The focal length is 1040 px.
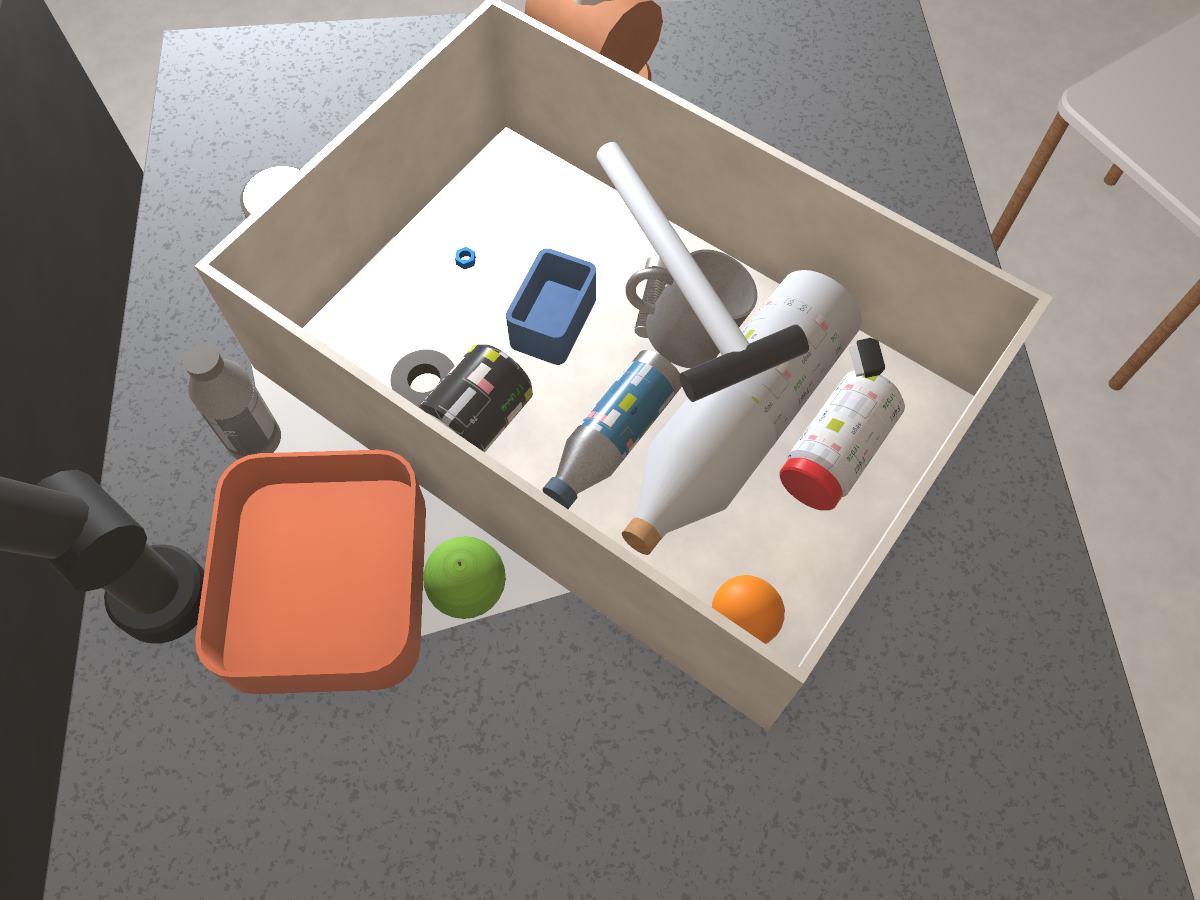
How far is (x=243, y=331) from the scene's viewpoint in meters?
0.95

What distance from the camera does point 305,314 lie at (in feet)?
3.41

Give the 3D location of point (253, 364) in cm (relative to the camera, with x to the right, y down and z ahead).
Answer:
(-34.0, -8.4, 102.1)

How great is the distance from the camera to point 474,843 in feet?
2.75

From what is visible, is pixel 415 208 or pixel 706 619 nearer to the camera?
pixel 706 619

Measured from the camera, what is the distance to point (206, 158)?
1.15 meters

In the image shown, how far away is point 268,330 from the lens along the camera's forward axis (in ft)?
2.92

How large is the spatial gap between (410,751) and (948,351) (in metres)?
0.61

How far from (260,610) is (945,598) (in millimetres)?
609

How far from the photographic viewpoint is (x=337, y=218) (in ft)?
3.27

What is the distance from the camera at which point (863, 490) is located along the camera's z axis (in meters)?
0.97

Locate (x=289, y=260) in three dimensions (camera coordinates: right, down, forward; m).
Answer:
(-0.290, -0.177, 0.970)

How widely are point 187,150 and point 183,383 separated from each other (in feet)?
0.99

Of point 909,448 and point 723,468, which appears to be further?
point 909,448

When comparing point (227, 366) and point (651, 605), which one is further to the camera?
point (227, 366)

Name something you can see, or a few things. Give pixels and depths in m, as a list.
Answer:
- bin (314, 573): 0.935 m
- jar (841, 440): 0.923 m

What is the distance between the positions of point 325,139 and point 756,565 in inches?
26.51

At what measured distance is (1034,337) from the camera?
2.17m
